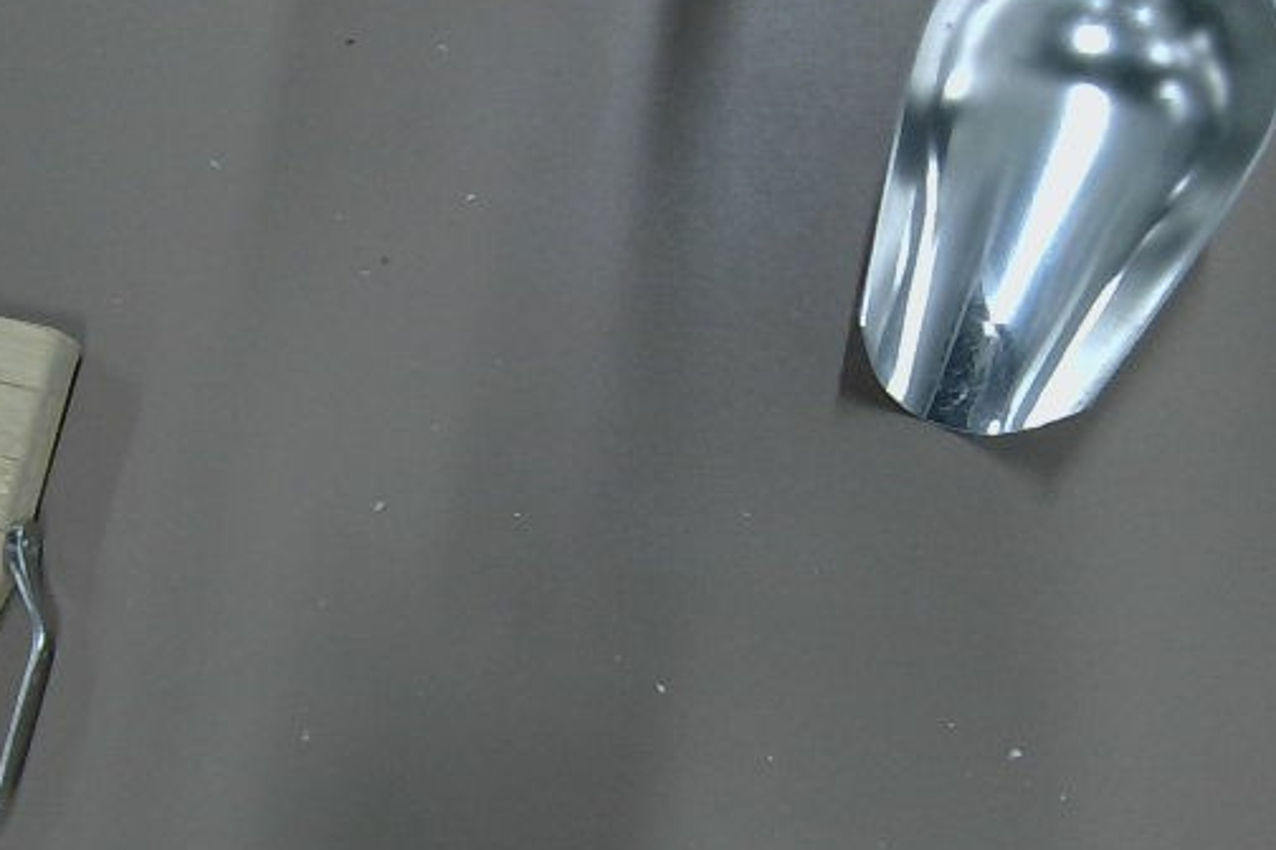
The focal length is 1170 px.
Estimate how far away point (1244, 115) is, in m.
0.33
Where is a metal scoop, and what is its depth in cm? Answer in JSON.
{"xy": [1094, 92], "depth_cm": 33.3}
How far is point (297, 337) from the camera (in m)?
0.38
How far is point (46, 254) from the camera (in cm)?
39.5
